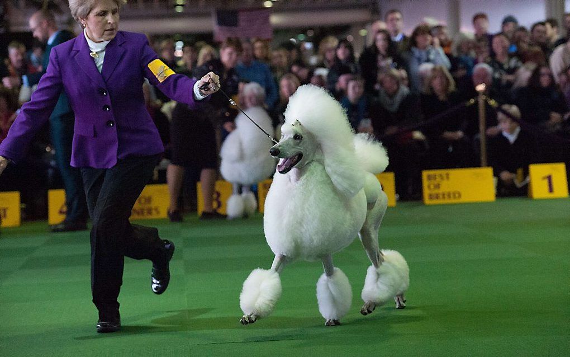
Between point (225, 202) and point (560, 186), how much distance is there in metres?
4.82

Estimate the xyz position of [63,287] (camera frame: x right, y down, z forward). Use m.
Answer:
(-1.64, 0.81, 5.56)

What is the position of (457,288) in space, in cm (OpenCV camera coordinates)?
(117, 74, 508)

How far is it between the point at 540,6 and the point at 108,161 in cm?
1308

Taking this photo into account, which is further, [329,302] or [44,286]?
[44,286]

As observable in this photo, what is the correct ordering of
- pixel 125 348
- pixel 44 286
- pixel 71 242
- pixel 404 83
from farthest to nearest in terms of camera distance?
pixel 404 83 > pixel 71 242 > pixel 44 286 > pixel 125 348

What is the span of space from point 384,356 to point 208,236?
4856 millimetres

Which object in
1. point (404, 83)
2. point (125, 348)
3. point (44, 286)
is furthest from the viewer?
point (404, 83)

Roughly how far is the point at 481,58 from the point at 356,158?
8.54 m

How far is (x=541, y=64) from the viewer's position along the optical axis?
38.6 feet

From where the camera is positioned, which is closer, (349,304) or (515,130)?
(349,304)

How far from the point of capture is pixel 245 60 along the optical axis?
10594 millimetres

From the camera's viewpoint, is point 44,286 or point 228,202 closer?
point 44,286

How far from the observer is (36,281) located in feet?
19.1

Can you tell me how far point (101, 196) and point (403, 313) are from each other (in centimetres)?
188

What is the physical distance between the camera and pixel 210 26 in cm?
2022

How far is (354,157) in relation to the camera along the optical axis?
4.05m

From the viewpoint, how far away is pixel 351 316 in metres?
4.39

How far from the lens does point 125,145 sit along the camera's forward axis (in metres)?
4.19

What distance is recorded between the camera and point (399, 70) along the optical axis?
1141cm

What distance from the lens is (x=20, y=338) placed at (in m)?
4.08

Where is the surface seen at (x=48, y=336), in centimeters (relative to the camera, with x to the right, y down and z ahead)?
(-130, 87, 412)

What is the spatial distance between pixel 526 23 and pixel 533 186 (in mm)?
5737
